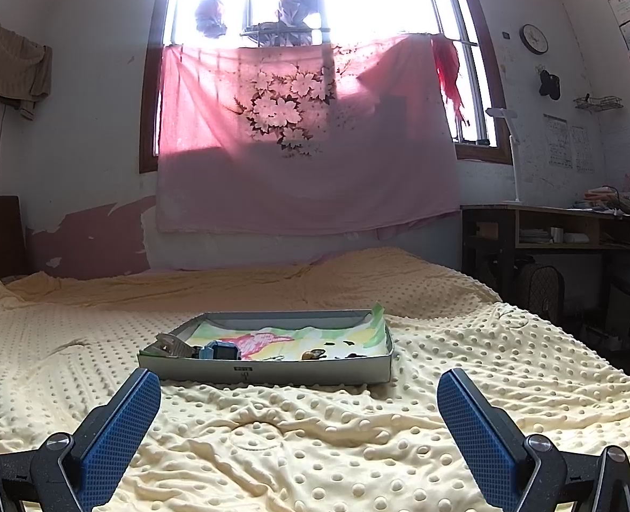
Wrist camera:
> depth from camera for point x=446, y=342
42.6 centimetres or so.
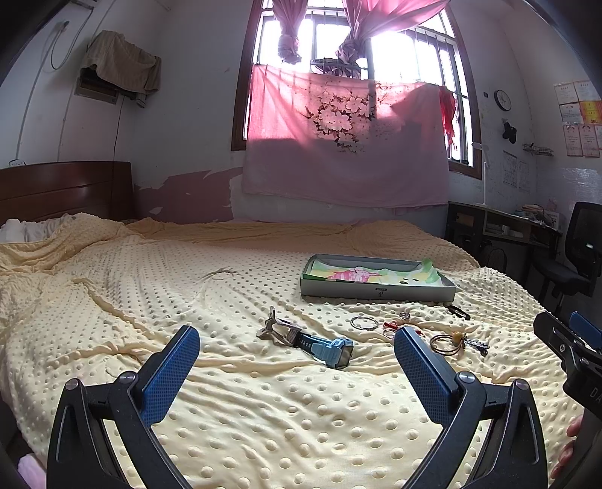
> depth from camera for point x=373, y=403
17.9 centimetres or so.
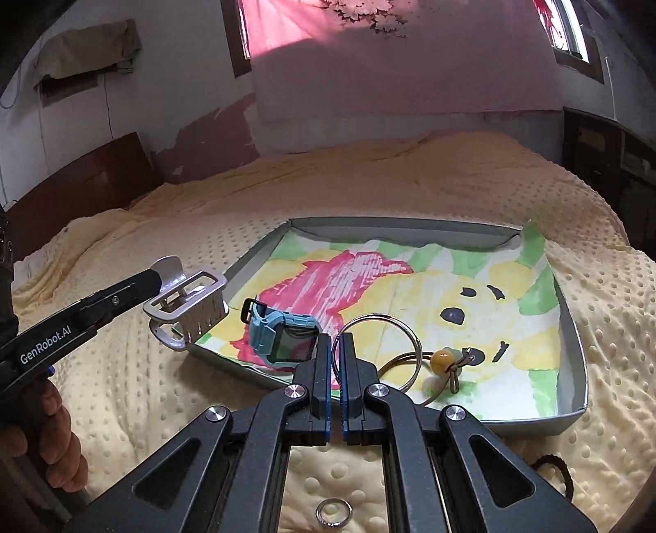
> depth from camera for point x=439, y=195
52.3 centimetres or so.
